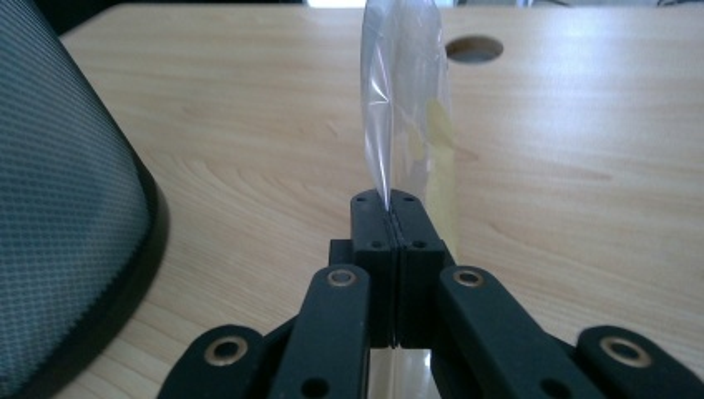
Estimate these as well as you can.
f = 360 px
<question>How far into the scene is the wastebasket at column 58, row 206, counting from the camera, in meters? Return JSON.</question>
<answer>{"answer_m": 0.166}</answer>
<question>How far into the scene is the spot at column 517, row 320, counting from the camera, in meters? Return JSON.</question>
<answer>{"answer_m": 0.060}</answer>
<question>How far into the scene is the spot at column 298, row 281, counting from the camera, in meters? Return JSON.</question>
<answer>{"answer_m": 0.191}</answer>
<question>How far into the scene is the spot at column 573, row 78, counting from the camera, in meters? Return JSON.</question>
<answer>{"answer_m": 0.267}</answer>
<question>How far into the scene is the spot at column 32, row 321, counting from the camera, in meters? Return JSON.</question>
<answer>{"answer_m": 0.163}</answer>
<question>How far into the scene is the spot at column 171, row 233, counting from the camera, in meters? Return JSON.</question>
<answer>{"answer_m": 0.227}</answer>
